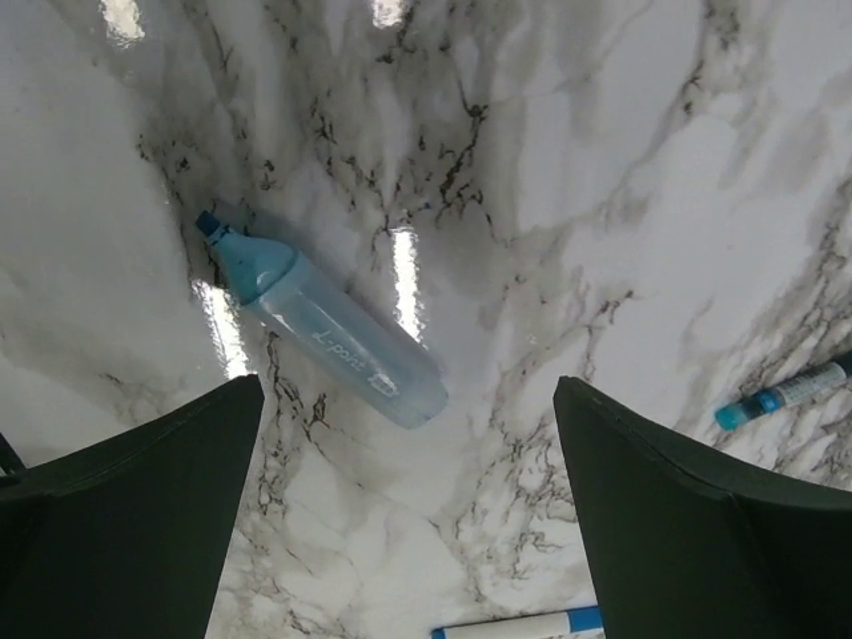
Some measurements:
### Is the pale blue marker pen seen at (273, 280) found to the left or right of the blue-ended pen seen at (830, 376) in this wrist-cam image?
Left.

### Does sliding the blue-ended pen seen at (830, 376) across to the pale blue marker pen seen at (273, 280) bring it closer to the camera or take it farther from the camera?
Closer.

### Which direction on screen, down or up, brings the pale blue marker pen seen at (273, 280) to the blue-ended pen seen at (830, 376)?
Down.

